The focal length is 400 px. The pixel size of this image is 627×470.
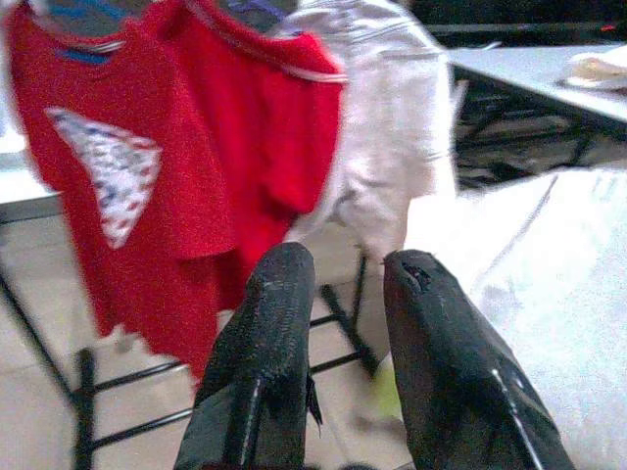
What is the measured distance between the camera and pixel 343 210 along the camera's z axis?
2.189ft

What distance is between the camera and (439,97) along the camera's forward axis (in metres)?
0.570

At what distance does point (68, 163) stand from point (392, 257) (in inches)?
25.53

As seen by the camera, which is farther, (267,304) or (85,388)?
(85,388)

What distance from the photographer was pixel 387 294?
8.8cm

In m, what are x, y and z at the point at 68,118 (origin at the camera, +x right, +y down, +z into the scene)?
(-0.348, -0.165, 0.548)

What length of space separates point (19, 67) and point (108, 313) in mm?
463

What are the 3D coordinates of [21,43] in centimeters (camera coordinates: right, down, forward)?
(-39.1, -25.5, 51.9)

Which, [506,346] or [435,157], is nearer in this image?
[506,346]

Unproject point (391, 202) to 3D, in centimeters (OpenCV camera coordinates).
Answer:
(12.0, -5.6, 64.8)

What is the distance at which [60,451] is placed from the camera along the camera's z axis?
2.630 ft

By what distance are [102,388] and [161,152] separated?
64.7 cm

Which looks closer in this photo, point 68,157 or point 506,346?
point 506,346

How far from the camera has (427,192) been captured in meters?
0.614

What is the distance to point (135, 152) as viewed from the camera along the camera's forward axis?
1.724 feet

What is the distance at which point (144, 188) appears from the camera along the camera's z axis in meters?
0.551

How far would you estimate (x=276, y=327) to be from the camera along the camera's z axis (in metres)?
0.065

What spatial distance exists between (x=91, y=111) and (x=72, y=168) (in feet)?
0.385

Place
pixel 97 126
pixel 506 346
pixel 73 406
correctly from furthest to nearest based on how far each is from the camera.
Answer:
pixel 73 406 > pixel 97 126 > pixel 506 346

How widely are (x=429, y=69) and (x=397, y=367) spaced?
0.569m

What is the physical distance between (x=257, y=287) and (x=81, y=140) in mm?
598

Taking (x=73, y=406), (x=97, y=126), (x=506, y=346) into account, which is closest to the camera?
(x=506, y=346)

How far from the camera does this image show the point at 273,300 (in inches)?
2.74
